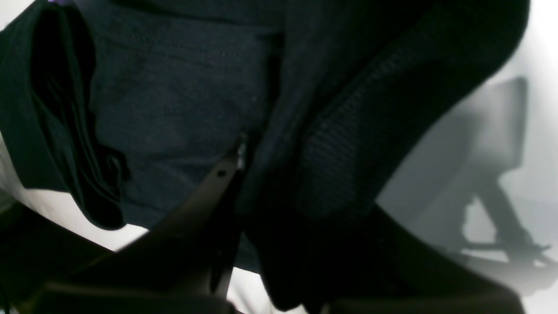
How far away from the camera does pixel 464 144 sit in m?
0.09

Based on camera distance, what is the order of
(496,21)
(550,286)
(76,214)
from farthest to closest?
(76,214), (550,286), (496,21)

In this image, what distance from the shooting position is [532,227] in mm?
92

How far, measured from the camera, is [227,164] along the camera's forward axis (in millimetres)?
90

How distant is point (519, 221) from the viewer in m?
0.09

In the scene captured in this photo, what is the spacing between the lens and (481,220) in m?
0.10

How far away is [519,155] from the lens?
8.5cm

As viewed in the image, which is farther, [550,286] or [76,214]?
[76,214]

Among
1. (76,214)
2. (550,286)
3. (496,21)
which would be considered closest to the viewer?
(496,21)

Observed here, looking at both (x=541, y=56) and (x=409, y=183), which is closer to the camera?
(x=541, y=56)

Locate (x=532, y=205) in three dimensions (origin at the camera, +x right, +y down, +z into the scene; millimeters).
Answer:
(96, 18, 89)

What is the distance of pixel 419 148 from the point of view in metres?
0.10

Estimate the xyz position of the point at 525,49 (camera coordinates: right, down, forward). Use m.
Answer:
(0.078, -0.034, 0.074)

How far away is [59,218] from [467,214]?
48.9 centimetres

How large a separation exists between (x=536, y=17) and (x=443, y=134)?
1.71 inches

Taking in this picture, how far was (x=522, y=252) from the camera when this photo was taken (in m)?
0.10

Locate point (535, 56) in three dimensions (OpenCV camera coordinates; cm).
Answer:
(8.1, -3.2, 7.4)

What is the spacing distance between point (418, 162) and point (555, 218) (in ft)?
0.17

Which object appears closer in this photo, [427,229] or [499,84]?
[499,84]

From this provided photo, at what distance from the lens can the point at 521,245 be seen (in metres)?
0.10

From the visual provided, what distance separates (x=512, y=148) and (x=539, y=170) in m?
0.01

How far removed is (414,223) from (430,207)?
0.038 feet
